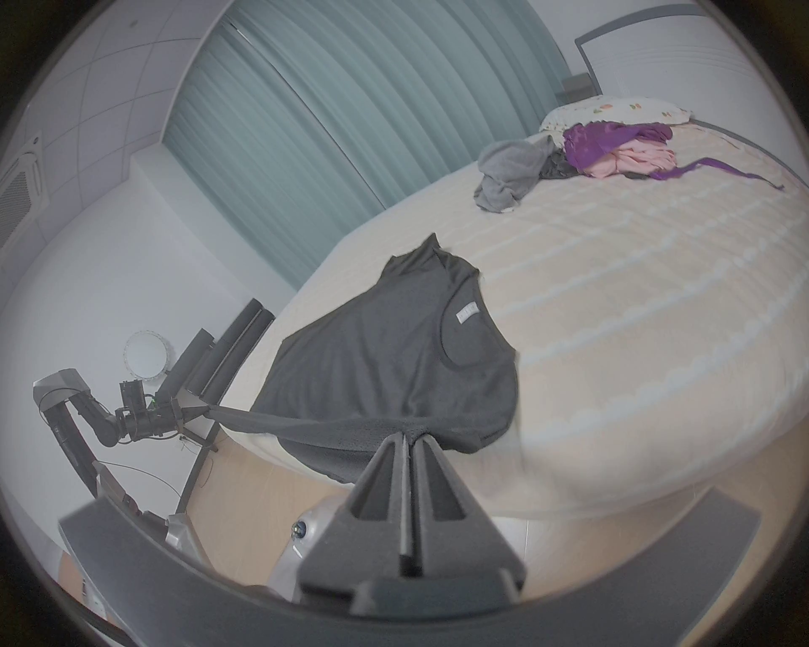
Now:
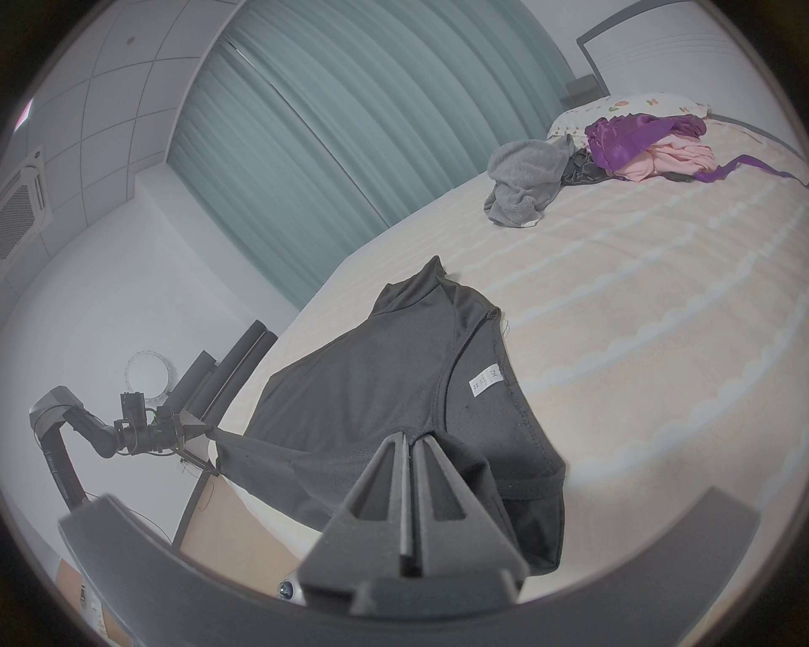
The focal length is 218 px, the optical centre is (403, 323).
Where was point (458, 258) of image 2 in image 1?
[450, 236]
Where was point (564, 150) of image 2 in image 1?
[544, 149]
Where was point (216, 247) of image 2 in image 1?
[213, 227]
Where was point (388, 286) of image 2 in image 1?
[392, 258]
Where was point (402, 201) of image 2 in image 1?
[399, 185]
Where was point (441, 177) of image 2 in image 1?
[438, 164]
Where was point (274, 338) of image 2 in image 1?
[271, 314]
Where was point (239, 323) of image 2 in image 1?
[236, 301]
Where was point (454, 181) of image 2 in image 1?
[450, 167]
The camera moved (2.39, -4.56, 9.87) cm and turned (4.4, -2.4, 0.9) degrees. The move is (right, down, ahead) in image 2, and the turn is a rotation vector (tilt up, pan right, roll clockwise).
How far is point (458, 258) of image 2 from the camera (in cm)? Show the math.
Match in image 1: (450, 236)
Lens distortion: small
Without the rotation = (450, 236) rotated by (-4.4, 2.4, -0.9) degrees = (457, 253)
Shift in y = 253 - 258 = -5 px, too small to triangulate
Estimated depth ≈ 39.6 cm
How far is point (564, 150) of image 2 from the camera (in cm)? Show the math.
Match in image 1: (544, 149)
Lens distortion: too large to triangulate
Estimated depth ≈ 31.8 cm
